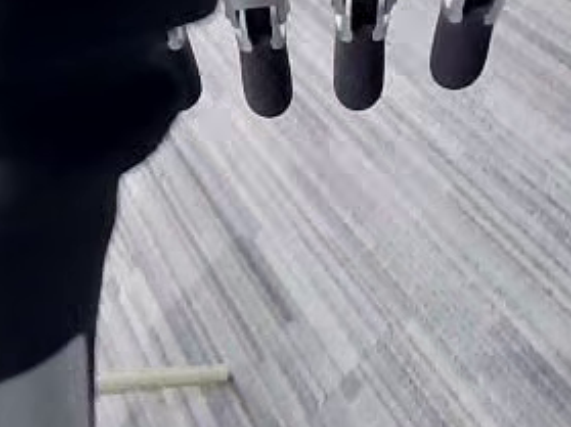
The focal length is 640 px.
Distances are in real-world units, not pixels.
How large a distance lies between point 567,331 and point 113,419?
0.686m

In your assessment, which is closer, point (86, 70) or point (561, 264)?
point (86, 70)

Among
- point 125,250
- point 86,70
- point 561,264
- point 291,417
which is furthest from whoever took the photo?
point 125,250

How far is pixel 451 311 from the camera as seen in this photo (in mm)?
675

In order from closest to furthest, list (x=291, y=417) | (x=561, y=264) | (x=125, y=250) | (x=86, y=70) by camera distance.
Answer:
1. (x=86, y=70)
2. (x=561, y=264)
3. (x=291, y=417)
4. (x=125, y=250)

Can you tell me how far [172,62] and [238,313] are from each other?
32.04 inches

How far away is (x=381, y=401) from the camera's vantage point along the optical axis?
2.322 ft

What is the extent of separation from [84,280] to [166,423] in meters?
0.912

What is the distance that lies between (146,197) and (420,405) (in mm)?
551

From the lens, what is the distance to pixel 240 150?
913mm

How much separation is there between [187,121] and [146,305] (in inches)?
11.45

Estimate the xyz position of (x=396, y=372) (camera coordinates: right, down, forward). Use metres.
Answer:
(0.119, 0.172, 0.703)

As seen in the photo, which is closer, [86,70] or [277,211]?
[86,70]

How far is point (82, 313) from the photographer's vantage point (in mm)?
70

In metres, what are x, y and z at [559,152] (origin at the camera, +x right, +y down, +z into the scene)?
(0.266, -0.060, 0.638)

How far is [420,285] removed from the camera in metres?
0.703

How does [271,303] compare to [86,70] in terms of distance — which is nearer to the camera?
[86,70]

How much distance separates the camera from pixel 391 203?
746 millimetres

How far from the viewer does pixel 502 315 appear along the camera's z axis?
0.640 m

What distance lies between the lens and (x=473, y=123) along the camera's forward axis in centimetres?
70.0

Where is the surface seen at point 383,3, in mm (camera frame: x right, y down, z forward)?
(24, -52, 159)

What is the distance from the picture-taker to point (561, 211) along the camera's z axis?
0.624 meters

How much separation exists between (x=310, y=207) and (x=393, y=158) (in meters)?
0.129
